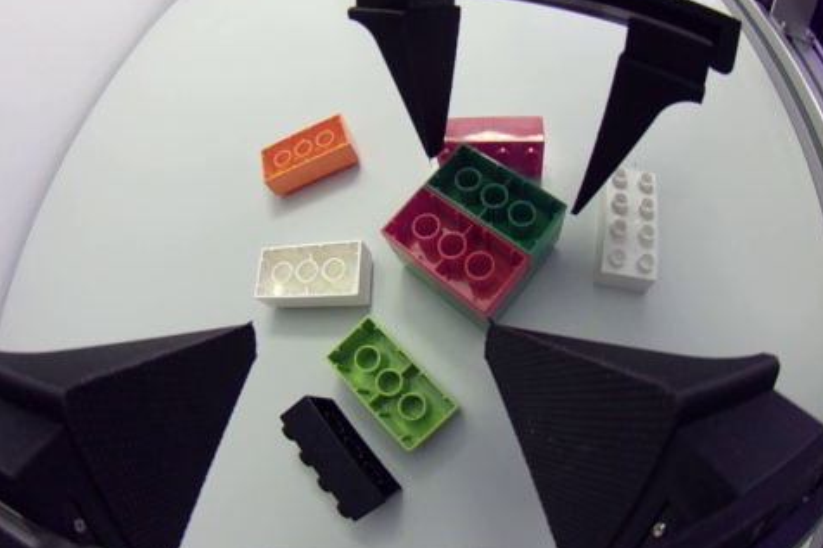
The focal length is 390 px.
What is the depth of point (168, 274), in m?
0.28
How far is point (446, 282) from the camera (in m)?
0.16
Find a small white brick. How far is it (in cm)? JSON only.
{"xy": [313, 274], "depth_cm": 21.4}
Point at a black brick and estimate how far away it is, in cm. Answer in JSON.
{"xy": [338, 457], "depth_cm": 15.4}
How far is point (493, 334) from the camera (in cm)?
10.6
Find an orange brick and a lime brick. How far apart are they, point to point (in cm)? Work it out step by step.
Orange brick: at (308, 151), depth ≈ 25.4 cm
Lime brick: at (389, 384), depth ≈ 17.8 cm
Gap across the image ≈ 13.5 cm
Depth gap = 25.4 - 17.8 = 7.6 cm
Distance = √(gap across the image² + depth gap²) = √(13.5² + 7.6²) = 15.5 cm
